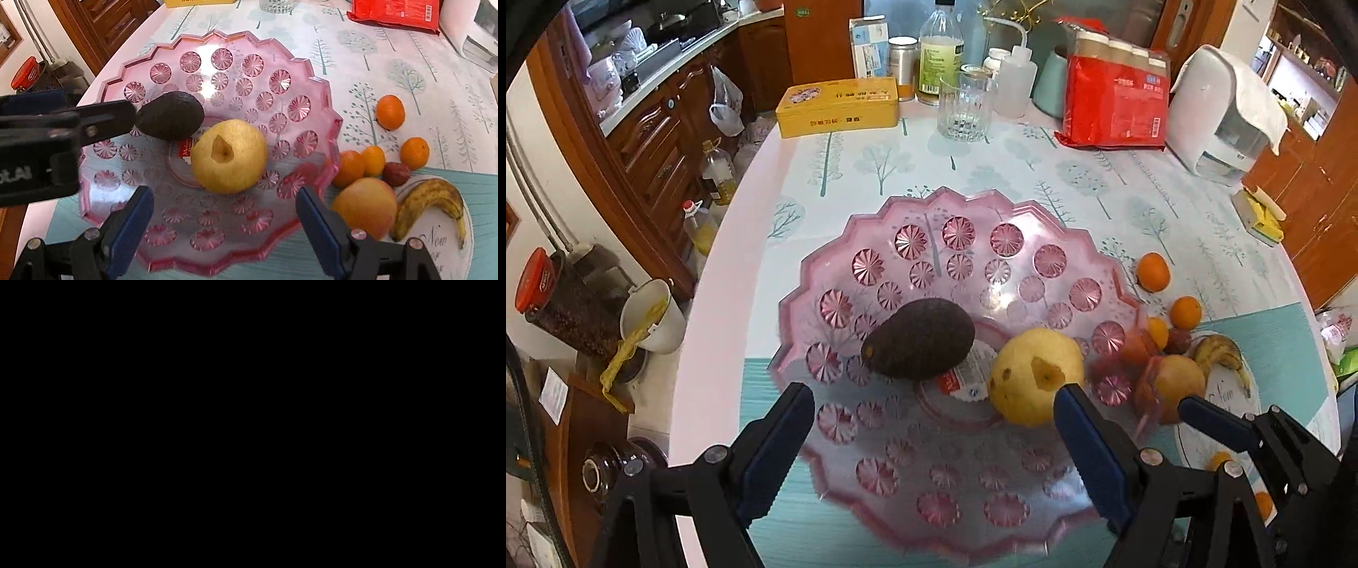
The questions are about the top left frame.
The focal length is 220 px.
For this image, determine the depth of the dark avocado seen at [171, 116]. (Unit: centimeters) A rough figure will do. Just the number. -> 23
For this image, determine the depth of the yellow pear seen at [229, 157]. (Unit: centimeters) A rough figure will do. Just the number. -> 19
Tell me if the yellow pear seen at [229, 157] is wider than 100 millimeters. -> Nope
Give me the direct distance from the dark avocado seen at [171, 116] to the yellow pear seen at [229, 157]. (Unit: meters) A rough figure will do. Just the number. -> 0.08
